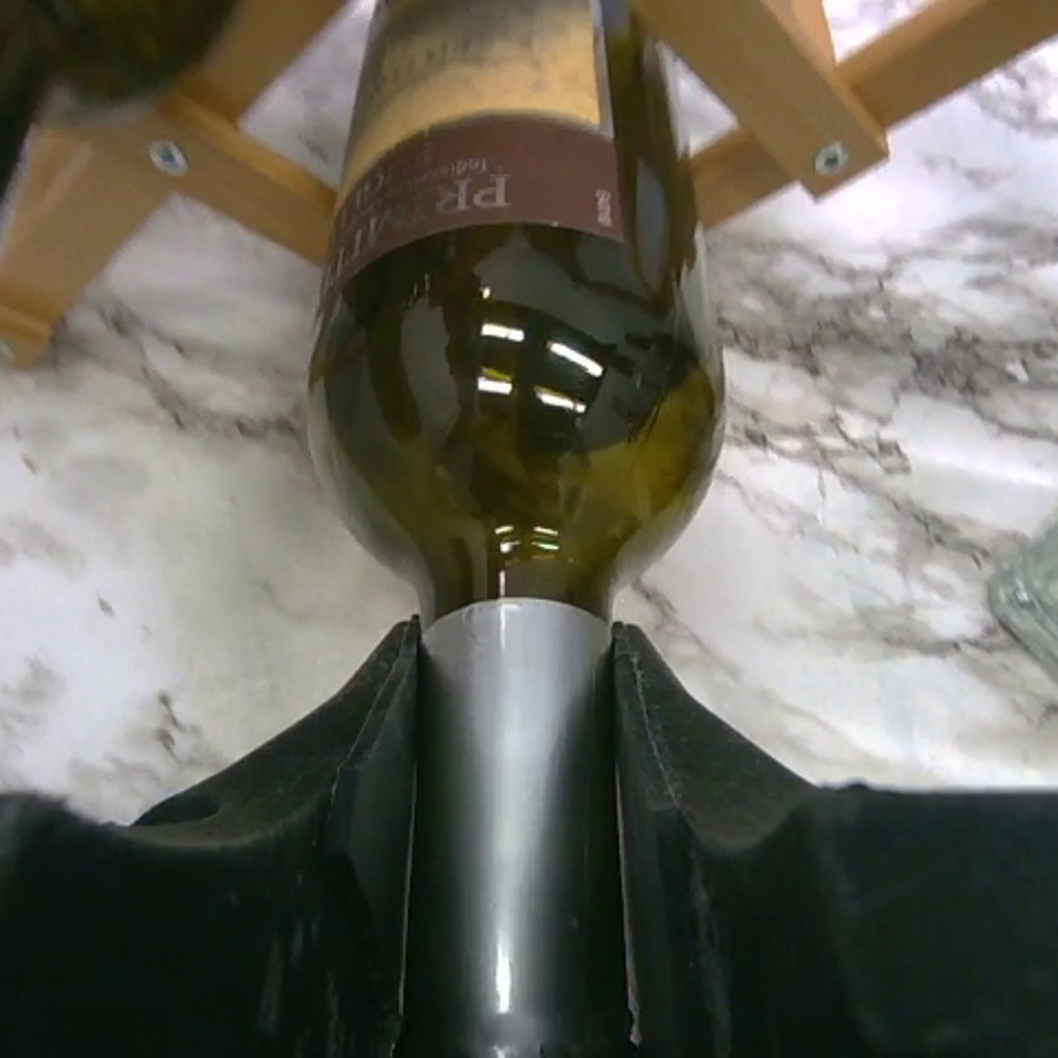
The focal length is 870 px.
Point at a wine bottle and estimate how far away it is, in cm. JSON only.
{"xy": [516, 375], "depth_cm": 13.3}
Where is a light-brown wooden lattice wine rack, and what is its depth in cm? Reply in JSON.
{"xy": [814, 111], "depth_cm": 19.2}
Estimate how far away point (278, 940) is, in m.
0.068
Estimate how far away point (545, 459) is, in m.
0.134
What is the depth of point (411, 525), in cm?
13.9
